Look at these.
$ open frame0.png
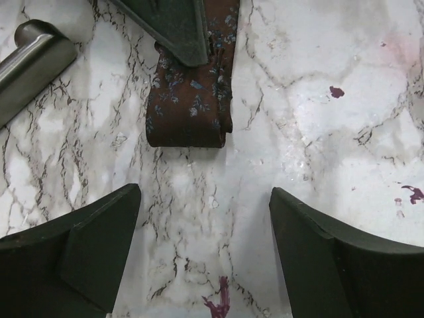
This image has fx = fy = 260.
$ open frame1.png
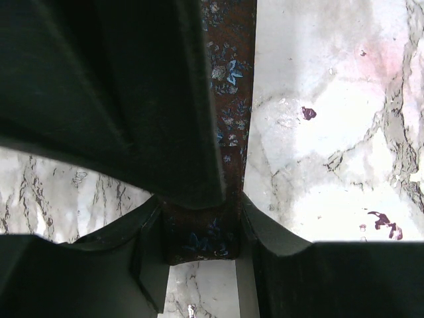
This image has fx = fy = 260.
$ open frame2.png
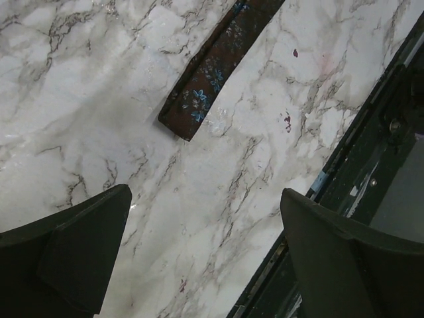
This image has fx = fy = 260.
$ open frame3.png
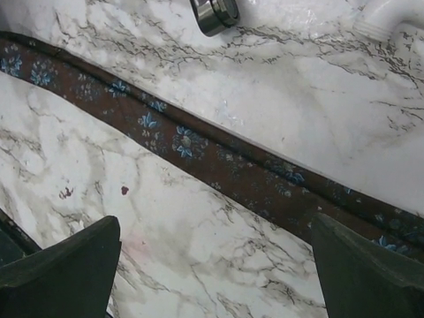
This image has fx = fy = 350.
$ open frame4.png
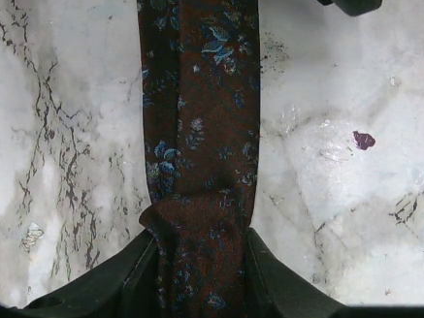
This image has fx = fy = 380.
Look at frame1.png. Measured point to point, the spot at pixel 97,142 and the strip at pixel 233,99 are nine centimetres apart.
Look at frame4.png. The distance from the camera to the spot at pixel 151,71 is sixteen centimetres.
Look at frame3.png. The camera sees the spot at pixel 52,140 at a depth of thirty-five centimetres.
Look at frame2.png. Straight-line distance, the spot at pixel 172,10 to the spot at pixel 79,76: ten centimetres.
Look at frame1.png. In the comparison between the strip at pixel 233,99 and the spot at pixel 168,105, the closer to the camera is the spot at pixel 168,105.
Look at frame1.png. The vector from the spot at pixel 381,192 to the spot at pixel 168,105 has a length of fifteen centimetres.
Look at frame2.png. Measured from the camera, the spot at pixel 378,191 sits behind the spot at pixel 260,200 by twelve centimetres.
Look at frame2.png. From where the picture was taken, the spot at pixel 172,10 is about twenty-three centimetres away.
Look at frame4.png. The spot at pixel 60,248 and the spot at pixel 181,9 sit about eleven centimetres from each other.
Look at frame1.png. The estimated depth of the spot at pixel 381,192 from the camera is sixteen centimetres.
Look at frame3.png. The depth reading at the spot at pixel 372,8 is seventeen centimetres.
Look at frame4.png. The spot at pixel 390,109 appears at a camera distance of sixteen centimetres.
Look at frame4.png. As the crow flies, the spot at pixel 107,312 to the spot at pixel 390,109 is fourteen centimetres.
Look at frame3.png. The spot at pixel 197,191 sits twenty-seven centimetres from the camera.
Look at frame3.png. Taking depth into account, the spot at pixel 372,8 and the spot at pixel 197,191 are seventeen centimetres apart.
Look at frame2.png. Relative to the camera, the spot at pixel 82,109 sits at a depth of twenty-one centimetres.
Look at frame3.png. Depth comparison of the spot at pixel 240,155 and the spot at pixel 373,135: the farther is the spot at pixel 240,155.
